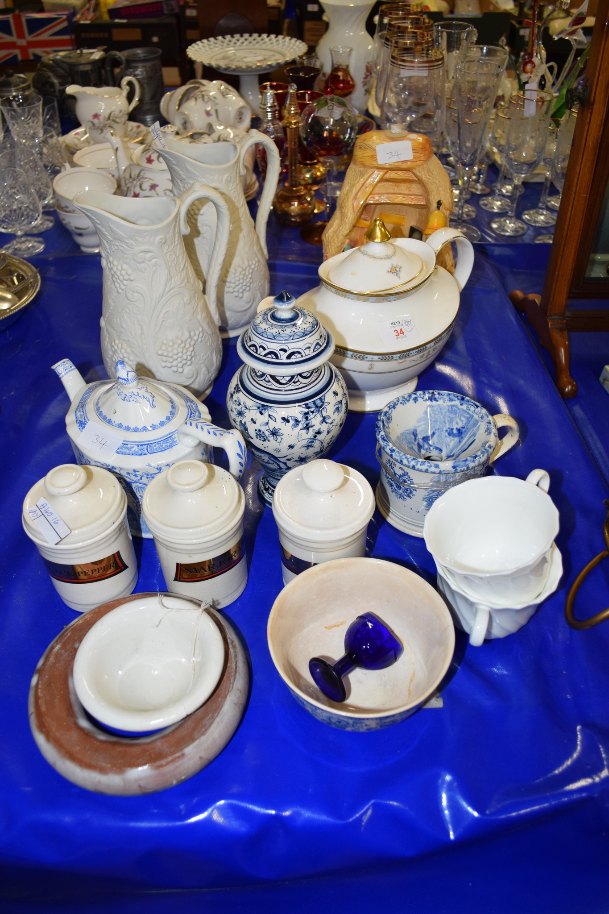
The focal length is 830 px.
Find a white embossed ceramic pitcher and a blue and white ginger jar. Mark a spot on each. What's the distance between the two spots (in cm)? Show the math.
White embossed ceramic pitcher: at (158, 287), depth ≈ 88.1 cm
Blue and white ginger jar: at (287, 390), depth ≈ 81.4 cm
Gap across the image ≈ 17.9 cm
Depth gap = 88.1 - 81.4 = 6.7 cm
Straight-line distance = √(gap across the image² + depth gap²) = √(17.9² + 6.7²) = 19.1 cm
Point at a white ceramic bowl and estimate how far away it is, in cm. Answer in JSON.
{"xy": [329, 622], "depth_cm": 79.1}
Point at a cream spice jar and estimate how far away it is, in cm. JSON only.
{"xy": [82, 535], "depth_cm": 74.6}
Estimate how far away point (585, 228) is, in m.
1.018
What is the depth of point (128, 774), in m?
0.670
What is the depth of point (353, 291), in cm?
92.8
